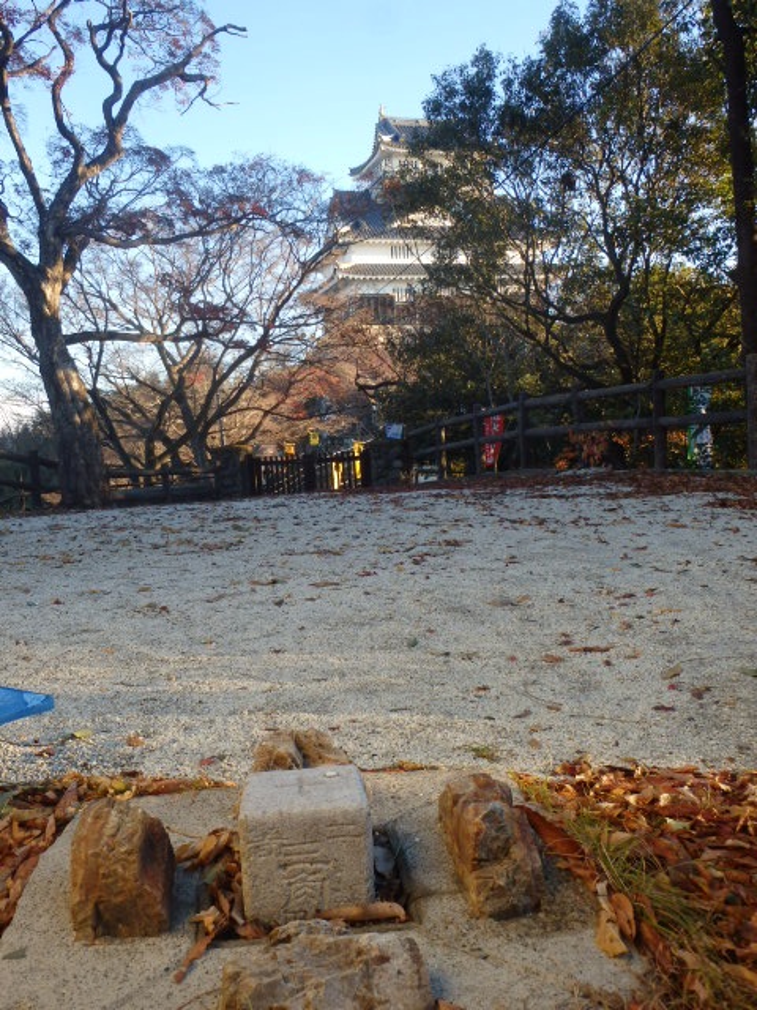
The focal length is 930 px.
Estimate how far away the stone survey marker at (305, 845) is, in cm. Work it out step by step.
Edges: (305, 768), (305, 918)
Physical size parallel to the image plane ≈ 18.1 cm
Apparent size = 918 − 768 = 150 px
Depth = focal length × physical size / apparent size = 930 × 18.1 / 150 = 112.2 cm
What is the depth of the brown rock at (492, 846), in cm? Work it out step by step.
Edges: (469, 774), (516, 916)
Physical size parallel to the image plane ≈ 18.8 cm
Apparent size = √((516 − 469)² + (916 − 774)²) = 150 px
Depth = focal length × physical size / apparent size = 930 × 18.8 / 150 = 116.6 cm
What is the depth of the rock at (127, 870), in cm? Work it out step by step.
Edges: (121, 800), (121, 938)
Physical size parallel to the image plane ≈ 16.7 cm
Apparent size = 938 − 800 = 138 px
Depth = focal length × physical size / apparent size = 930 × 16.7 / 138 = 112.5 cm
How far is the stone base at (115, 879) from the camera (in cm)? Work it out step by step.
Edges: (121, 800), (121, 939)
Physical size parallel to the image plane ≈ 16.1 cm
Apparent size = 939 − 800 = 139 px
Depth = focal length × physical size / apparent size = 930 × 16.1 / 139 = 107.7 cm
